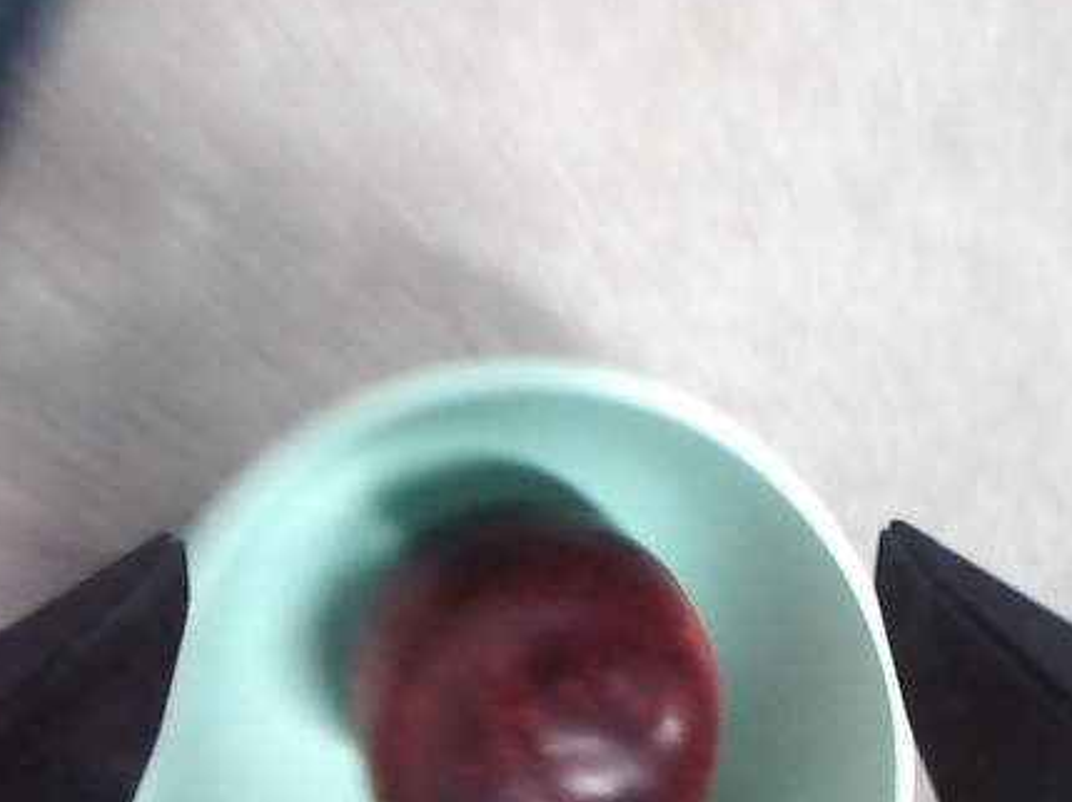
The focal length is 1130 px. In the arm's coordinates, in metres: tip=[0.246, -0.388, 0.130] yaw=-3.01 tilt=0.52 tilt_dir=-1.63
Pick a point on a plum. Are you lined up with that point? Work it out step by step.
Plum: at (532, 698)
Spot straight below the gripper: (500, 526)
Error right in the image ~ 0.003 m
Error up in the image ~ -0.025 m
Image right, in the arm's axes = (cos(yaw), sin(yaw)) = (cos(-3.01), sin(-3.01)) = (-0.991, -0.131)
Image up, in the arm's axes = (-sin(yaw), cos(yaw)) = (0.131, -0.991)
Move = error right * image right + error up * image up = 0.003 * (-0.991, -0.131) + (-0.025) * (0.131, -0.991) = (-0.006, 0.024) m
New position = tip + move = (0.246, -0.388) + (-0.006, 0.024) = (0.240, -0.364) m
Distance to move = sqrt((-0.006)**2 + 0.024**2) = 0.025 m
Lined up (within 0.02 m)? 0.025 >= 0.02, so no
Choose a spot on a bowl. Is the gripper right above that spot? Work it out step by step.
Bowl: at (794, 561)
Spot straight below the gripper: (500, 526)
Error right in the image ~ 0.048 m
Error up in the image ~ -0.006 m
Image right, in the arm's axes = (cos(yaw), sin(yaw)) = (cos(-3.01), sin(-3.01)) = (-0.991, -0.131)
Image up, in the arm's axes = (-sin(yaw), cos(yaw)) = (0.131, -0.991)
Move = error right * image right + error up * image up = 0.048 * (-0.991, -0.131) + (-0.006) * (0.131, -0.991) = (-0.048, 0.000) m
New position = tip + move = (0.246, -0.388) + (-0.048, 0.000) = (0.198, -0.388) m
Distance to move = sqrt((-0.048)**2 + 0.000**2) = 0.048 m
Lined up (within 0.02 m)? 0.048 >= 0.02, so no
